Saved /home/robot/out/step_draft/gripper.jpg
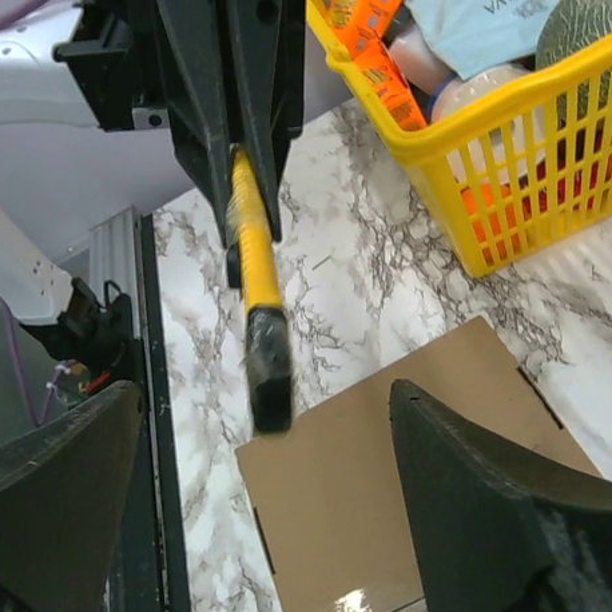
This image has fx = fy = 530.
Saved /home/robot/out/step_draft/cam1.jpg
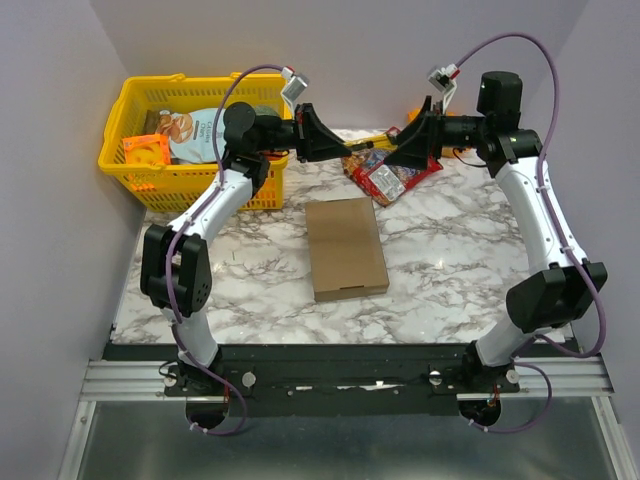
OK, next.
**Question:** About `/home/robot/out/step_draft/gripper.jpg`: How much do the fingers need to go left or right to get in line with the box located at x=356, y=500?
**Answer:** right by 65 mm

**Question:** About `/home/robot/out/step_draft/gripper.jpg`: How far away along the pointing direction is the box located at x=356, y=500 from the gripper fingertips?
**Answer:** 84 mm

